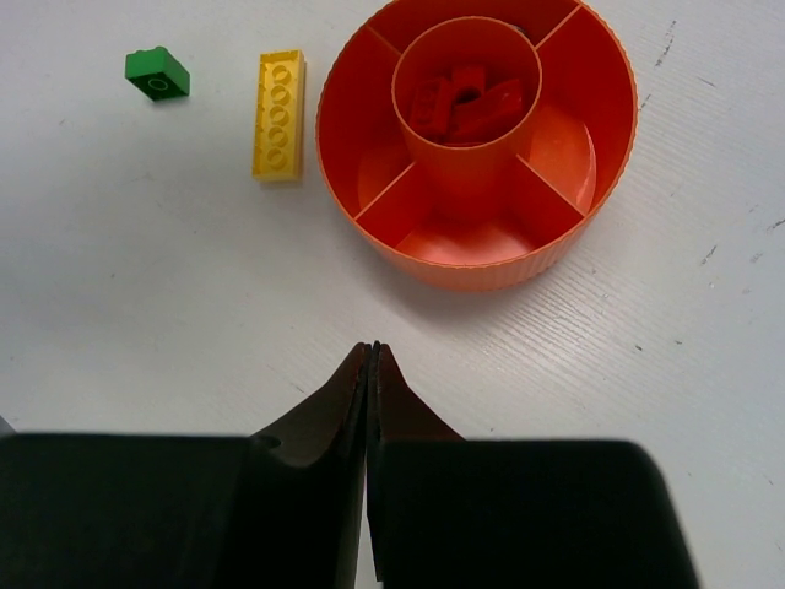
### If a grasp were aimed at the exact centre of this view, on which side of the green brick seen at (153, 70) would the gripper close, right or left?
right

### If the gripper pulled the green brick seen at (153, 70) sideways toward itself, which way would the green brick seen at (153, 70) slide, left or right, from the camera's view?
right

